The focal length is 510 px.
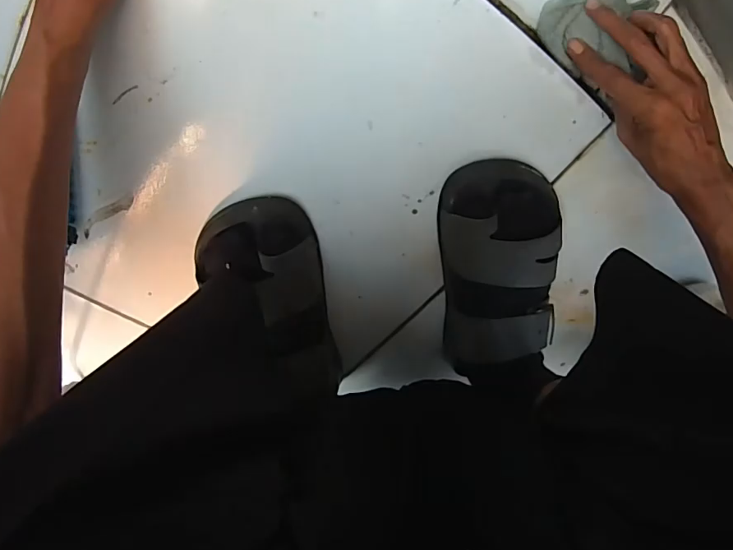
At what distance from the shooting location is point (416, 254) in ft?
1.366

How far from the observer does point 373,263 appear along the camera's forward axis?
0.421 metres

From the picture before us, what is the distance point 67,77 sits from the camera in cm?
21.1

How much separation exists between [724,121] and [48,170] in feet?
1.808

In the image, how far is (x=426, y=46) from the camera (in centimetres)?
29.9

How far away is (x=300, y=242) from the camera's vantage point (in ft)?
1.228

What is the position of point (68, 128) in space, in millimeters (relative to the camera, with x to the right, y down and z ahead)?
(-158, -73, 225)

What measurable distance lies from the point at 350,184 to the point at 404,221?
0.054 meters

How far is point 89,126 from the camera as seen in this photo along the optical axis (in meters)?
0.311

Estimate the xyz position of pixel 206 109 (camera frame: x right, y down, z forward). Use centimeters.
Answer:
(-10.9, -10.9, 31.6)

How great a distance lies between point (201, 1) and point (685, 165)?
335 millimetres

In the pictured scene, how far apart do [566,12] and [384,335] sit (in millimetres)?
327

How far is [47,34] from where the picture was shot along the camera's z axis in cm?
20.2

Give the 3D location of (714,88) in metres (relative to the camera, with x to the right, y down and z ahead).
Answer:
(0.326, -0.166, 0.368)

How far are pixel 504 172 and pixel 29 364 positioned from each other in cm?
32.9

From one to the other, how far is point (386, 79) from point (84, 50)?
190 mm

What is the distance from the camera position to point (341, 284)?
17.13 inches

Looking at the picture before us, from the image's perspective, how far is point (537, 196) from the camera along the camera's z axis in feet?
1.198
